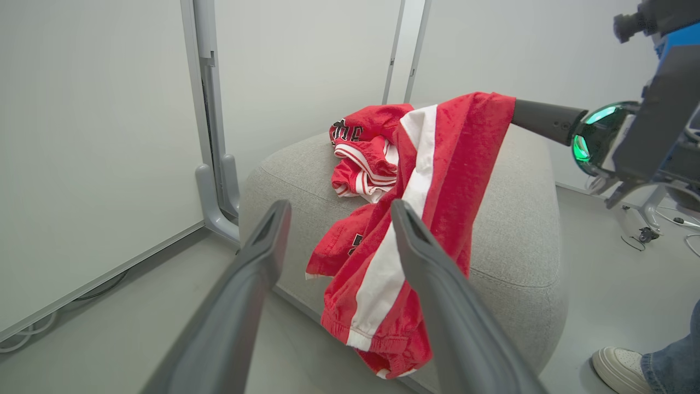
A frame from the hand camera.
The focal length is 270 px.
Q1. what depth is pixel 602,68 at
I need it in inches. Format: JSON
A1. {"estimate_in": 40.1}

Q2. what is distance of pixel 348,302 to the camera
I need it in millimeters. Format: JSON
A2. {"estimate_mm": 228}

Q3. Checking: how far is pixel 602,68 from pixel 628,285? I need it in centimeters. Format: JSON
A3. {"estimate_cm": 83.2}

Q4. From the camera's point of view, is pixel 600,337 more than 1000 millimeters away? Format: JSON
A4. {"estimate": false}

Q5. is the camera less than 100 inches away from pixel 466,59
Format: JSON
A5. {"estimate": true}

